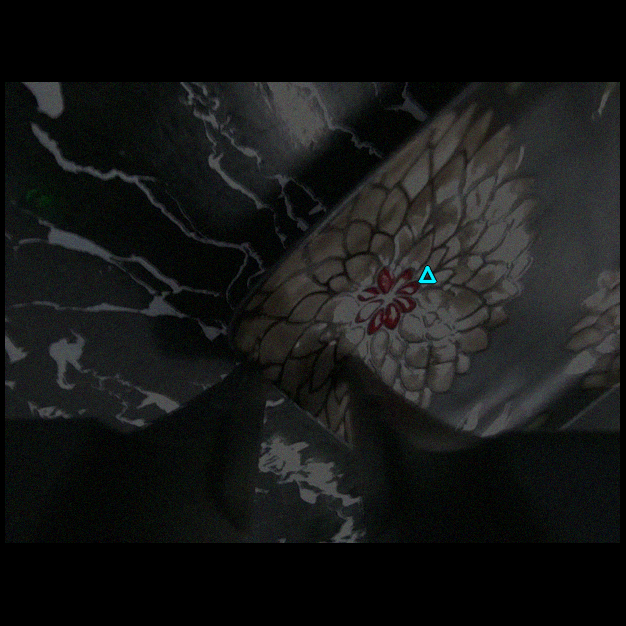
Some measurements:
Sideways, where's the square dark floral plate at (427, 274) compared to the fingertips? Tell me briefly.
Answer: Looks like 45 mm right.
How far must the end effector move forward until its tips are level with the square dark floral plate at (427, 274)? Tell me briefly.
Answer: About 22 mm.
